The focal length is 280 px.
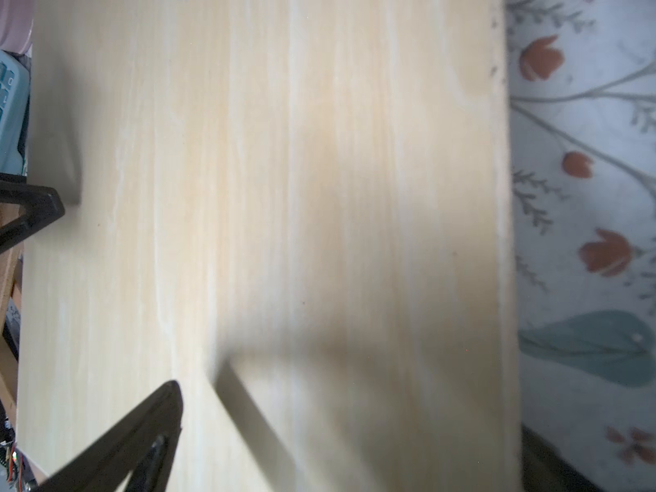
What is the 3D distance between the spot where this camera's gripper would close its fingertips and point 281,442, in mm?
20

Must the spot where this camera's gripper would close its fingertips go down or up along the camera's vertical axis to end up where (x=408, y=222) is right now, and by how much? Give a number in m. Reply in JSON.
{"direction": "up", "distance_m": 0.055}

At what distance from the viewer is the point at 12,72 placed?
0.779ft

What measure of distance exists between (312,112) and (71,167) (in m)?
0.17

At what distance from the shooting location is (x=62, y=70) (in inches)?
6.75

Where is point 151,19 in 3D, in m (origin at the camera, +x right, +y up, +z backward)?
(-0.083, 0.099, -0.126)

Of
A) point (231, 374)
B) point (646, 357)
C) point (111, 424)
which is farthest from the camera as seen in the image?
point (111, 424)

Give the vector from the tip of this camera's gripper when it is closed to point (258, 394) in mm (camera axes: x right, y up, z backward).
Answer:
(-24, -2, -6)

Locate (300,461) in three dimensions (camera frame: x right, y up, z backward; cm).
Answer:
(-0.9, -6.7, -9.3)

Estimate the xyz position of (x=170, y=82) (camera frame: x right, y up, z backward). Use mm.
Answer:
(-72, 69, -123)

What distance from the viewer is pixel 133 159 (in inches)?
5.32

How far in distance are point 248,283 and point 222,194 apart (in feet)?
0.11

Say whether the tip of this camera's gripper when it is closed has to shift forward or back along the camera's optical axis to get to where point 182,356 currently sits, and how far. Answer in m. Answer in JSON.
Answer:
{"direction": "forward", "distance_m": 0.022}

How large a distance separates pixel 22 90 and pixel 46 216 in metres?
0.20

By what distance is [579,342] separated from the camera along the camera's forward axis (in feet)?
0.27

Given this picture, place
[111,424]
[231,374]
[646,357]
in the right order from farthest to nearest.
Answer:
[111,424]
[231,374]
[646,357]

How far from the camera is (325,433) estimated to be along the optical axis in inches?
3.52

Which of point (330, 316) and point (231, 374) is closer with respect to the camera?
point (330, 316)

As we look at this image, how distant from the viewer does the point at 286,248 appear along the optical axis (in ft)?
0.30

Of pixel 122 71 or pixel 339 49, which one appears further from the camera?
pixel 122 71

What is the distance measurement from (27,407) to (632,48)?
1.164 feet

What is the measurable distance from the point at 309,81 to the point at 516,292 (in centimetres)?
9.0

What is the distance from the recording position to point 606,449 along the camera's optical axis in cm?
8.0

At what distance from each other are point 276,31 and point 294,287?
3.23 inches

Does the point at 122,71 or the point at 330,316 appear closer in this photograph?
the point at 330,316

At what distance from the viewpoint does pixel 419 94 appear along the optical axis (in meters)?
0.07

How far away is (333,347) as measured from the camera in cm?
8.7
